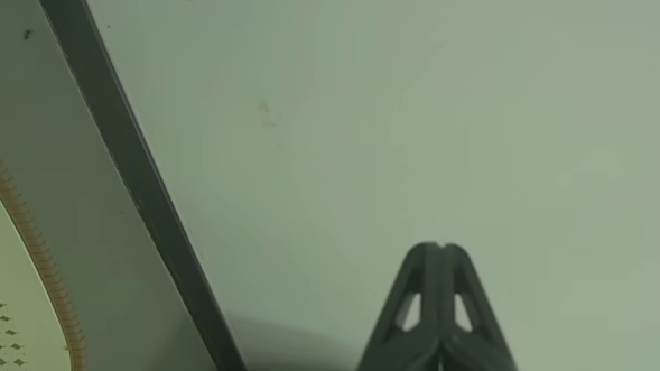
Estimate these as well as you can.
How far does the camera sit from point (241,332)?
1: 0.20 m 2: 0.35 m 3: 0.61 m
3
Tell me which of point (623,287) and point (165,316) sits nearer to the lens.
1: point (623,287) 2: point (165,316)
1
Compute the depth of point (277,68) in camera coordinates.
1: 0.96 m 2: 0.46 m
2
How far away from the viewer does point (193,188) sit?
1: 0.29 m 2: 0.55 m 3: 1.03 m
2
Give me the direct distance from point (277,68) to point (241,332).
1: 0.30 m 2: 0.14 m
1
